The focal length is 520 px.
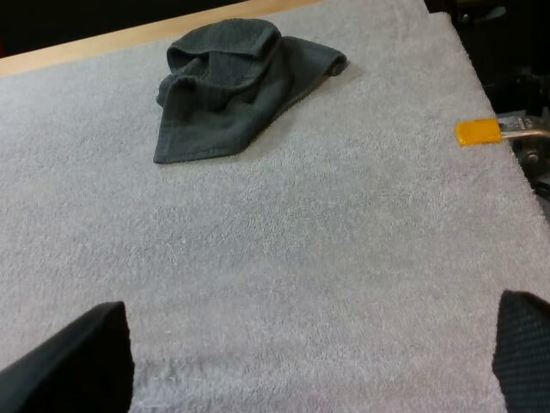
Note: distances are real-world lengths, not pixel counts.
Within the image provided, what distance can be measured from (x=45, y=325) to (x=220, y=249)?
148mm

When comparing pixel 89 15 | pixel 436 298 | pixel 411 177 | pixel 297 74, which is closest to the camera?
pixel 436 298

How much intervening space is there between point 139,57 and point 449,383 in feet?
1.762

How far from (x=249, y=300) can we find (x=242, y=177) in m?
0.134

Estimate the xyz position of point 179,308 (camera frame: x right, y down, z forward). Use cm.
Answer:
(-7.8, 7.1, 39.9)

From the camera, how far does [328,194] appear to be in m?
0.445

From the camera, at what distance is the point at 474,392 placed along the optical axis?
12.39 inches

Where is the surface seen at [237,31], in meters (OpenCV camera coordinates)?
(-0.047, -0.199, 0.572)

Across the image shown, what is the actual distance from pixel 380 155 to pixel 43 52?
0.526 metres

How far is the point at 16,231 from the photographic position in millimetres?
498

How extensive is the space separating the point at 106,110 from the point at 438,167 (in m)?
0.377

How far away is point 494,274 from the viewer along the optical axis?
0.364 meters

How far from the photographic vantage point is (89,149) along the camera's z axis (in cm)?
55.9

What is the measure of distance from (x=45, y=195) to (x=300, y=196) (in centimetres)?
26.0

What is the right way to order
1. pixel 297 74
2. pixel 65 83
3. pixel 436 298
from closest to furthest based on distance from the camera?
pixel 436 298 → pixel 297 74 → pixel 65 83

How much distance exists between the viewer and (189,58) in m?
0.596

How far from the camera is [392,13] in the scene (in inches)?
24.20

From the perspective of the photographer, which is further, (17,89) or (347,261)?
(17,89)

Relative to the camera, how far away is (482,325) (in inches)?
13.44

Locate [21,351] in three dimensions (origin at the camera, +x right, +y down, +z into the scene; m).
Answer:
(-0.199, 0.105, 0.405)

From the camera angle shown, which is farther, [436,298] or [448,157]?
[448,157]

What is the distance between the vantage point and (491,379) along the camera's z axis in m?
0.318

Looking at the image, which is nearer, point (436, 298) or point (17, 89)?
point (436, 298)
